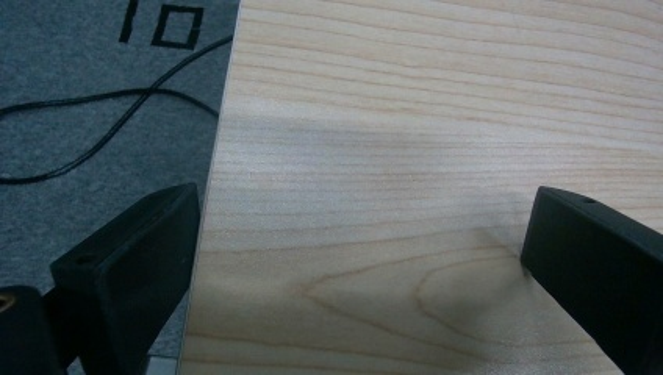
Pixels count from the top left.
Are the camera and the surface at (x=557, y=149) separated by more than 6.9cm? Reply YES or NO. YES
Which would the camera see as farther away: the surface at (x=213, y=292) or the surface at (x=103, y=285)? It's the surface at (x=213, y=292).
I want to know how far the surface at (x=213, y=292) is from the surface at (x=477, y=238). Roughly 7.3cm.
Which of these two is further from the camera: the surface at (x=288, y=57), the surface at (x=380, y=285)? The surface at (x=288, y=57) is the farther one.
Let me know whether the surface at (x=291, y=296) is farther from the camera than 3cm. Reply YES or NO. YES
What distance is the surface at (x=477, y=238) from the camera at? It's about 9.7cm away.
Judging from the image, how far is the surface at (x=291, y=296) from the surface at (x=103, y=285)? Roughly 4.1cm.
